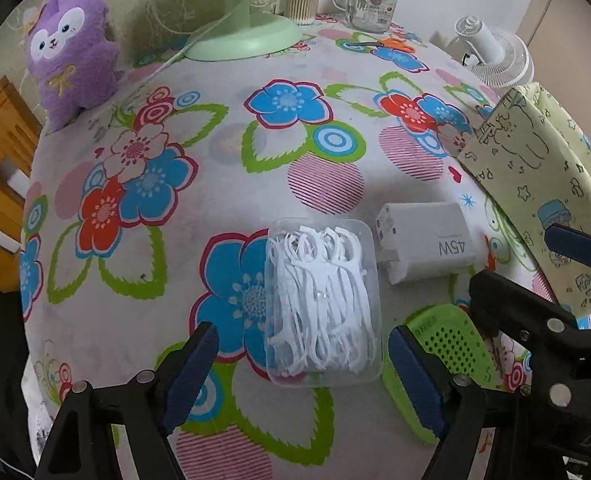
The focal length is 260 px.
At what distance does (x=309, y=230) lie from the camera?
0.445ft

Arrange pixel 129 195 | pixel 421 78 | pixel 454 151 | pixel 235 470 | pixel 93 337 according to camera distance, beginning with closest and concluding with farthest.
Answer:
pixel 235 470, pixel 93 337, pixel 129 195, pixel 454 151, pixel 421 78

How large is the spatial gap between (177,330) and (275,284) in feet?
0.220

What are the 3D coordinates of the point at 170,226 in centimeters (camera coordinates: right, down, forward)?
(-8.6, -1.1, 16.1)

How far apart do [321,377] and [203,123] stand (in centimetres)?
21.9

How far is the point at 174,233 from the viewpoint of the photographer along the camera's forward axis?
0.158m

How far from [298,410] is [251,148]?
184 mm

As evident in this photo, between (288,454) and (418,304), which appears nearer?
(288,454)

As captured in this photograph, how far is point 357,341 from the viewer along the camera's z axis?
11.5cm

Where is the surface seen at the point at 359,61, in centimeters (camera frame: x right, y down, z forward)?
(8.0, -23.3, 26.3)

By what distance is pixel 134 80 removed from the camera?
250 mm

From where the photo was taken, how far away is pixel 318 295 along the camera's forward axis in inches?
4.86

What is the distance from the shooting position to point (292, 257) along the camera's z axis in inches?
5.19

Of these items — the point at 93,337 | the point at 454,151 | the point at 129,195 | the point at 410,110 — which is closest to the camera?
the point at 93,337

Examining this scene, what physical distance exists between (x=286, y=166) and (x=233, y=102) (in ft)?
0.332

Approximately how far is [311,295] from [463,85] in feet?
1.294

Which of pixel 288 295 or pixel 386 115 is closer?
pixel 288 295

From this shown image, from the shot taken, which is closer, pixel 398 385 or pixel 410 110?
pixel 398 385

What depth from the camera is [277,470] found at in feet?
0.330

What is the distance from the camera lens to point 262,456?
0.105 metres

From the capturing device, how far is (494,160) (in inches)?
6.22

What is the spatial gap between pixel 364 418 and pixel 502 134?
0.741ft

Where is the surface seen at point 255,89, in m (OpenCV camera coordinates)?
(-0.041, -0.153, 0.225)
